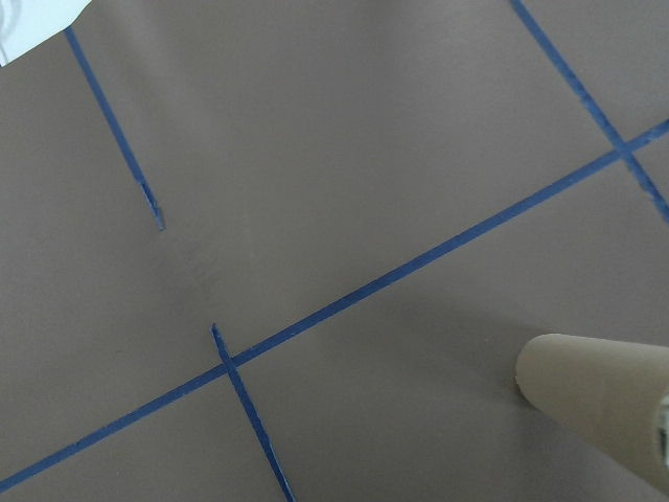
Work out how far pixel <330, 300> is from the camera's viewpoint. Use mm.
442mm from the camera.
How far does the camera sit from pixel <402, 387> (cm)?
About 42cm from the camera.
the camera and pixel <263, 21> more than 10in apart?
Yep.
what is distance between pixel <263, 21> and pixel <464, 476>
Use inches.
Roughly 18in in a straight line.
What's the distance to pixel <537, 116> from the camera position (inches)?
Estimated at 17in.
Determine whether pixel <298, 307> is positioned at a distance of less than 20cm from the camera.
Nope.
